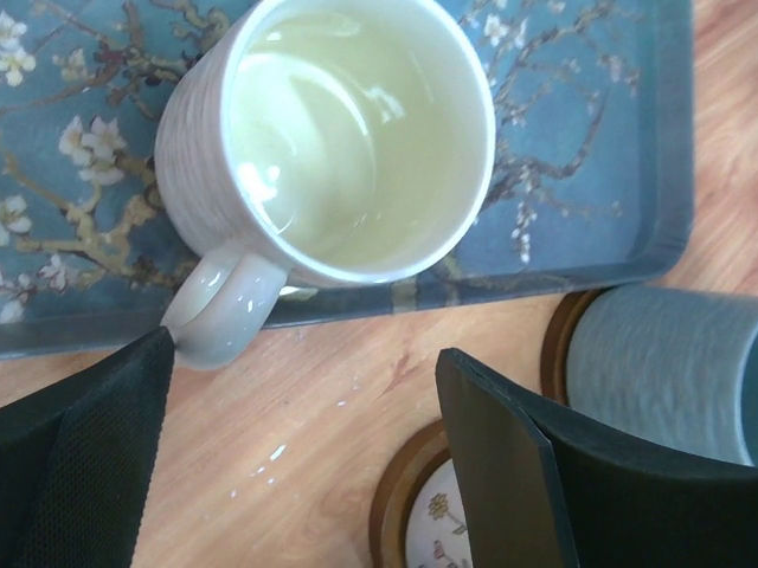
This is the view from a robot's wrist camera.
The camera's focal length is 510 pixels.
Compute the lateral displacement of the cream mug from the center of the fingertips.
Right by 6 mm.

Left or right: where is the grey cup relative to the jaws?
Right.

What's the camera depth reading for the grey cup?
About 238 mm.

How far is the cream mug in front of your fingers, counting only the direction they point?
About 94 mm.

